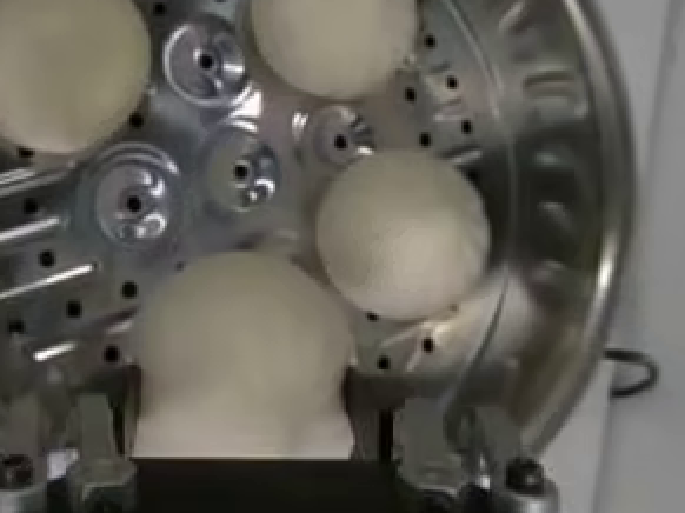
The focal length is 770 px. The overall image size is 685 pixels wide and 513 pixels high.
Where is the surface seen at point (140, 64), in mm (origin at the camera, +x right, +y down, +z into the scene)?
(-84, -79, 306)

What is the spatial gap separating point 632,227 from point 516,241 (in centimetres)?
5.9

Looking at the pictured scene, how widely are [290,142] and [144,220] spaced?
7.8 cm

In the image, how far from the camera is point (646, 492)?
612mm

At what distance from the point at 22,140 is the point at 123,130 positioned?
0.05 meters

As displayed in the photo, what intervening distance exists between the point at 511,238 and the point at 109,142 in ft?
0.63

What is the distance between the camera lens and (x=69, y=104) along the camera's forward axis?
286mm

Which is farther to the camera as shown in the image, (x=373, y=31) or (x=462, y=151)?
(x=462, y=151)

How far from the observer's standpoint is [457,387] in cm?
36.6

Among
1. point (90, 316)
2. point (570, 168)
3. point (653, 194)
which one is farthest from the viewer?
point (653, 194)

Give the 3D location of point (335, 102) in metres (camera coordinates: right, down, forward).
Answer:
(-0.004, -0.072, 0.363)

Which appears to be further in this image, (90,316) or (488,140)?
(488,140)

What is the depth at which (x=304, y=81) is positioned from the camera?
34.1 cm

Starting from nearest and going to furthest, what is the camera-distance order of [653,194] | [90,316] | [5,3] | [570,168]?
[5,3], [90,316], [570,168], [653,194]

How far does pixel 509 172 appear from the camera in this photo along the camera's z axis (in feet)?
1.27

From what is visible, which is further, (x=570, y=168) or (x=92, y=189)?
(x=570, y=168)

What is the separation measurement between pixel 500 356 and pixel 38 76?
0.23 m

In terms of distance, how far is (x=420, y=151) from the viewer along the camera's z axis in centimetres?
35.4

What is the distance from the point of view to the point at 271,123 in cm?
35.0

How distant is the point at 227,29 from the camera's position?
34.3 cm

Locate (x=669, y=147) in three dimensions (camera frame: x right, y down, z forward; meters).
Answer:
(0.246, -0.085, 0.637)

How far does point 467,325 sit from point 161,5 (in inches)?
7.97

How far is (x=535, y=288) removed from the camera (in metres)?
0.36
